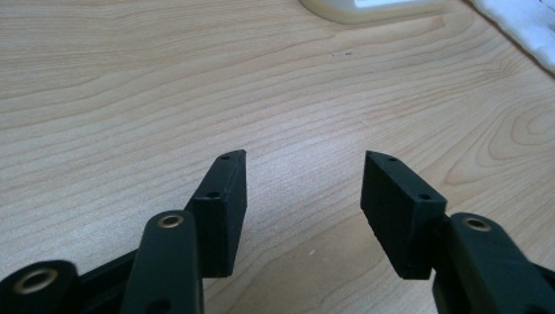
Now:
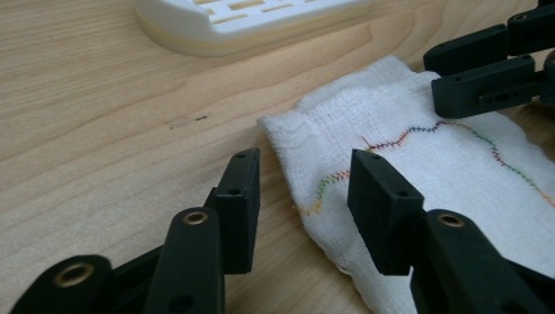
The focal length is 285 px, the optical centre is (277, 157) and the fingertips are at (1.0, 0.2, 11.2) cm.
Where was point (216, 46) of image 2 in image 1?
[351, 16]
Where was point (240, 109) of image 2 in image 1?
[369, 52]
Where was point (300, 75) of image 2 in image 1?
[401, 40]
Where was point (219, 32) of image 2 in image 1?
[356, 5]
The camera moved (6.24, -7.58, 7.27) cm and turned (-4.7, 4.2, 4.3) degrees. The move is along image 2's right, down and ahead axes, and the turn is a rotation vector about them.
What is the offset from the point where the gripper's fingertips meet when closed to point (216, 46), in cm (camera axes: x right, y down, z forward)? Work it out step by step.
In image 1: (351, 16)
Lens distortion: small
Without the rotation = (351, 16) rotated by (4.7, -4.2, -4.3) degrees = (320, -17)
Shift in x = 320 - 216 = 104 px
Pixels from centre = 320 - 277 = 43 px
Depth = (focal length · move right - pixels from centre · move ahead) / shift = (285 · 6.24 - 43 · 7.27) / 104 = (1778.4 - 312.61) / 104 = 1465.79 / 104 = 14.1 cm
Right of the camera = (x - centre x) · depth / focal length = (216 - 277) · 14.1 / 285 = -3.0 cm
Down from the camera = (y - centre y) · depth / focal length = (46 - 157) · 14.1 / 285 = -5.5 cm
From the fingertips = (right, down, depth) - fingertips = (-3.0, -5.5, 14.1) - (1.0, 0.2, 11.2) = (-4.0, -5.7, 2.9) cm
Between the fingers? no
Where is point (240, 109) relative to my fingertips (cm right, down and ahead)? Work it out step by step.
In image 1: (369, 52)
Lens distortion: small
Without the rotation = (369, 52) rotated by (4.7, -4.2, -4.3) degrees = (340, 21)
Shift in x = 340 - 240 = 100 px
Pixels from centre = 340 - 277 = 63 px
Depth = (focal length · move right - pixels from centre · move ahead) / shift = (285 · 6.24 - 63 · 7.27) / 100 = (1778.4 - 458.01) / 100 = 1320.39 / 100 = 13.2 cm
Right of the camera = (x - centre x) · depth / focal length = (240 - 277) · 13.2 / 285 = -1.7 cm
Down from the camera = (y - centre y) · depth / focal length = (109 - 157) · 13.2 / 285 = -2.2 cm
From the fingertips = (right, down, depth) - fingertips = (-1.7, -2.2, 13.2) - (1.0, 0.2, 11.2) = (-2.7, -2.4, 2.0) cm
Between the fingers? no
